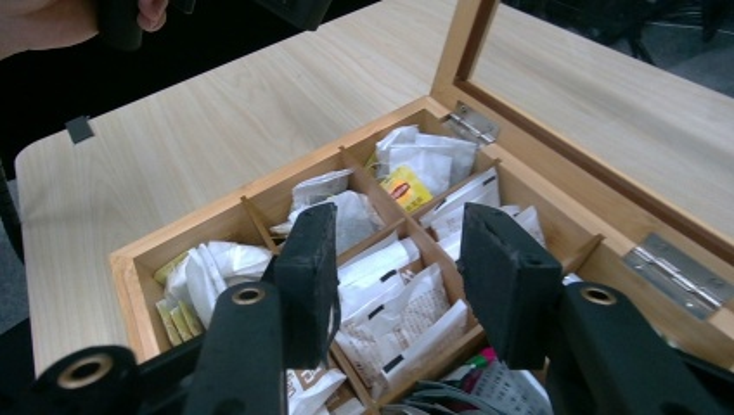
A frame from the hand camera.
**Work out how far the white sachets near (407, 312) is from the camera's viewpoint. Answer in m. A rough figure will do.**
0.18m

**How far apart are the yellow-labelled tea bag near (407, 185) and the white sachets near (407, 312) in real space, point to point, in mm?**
83mm

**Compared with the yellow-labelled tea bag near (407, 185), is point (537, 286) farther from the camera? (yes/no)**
No

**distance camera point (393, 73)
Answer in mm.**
424mm

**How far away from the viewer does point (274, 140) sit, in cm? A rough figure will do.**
37cm

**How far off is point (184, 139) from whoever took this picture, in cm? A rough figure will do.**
38cm

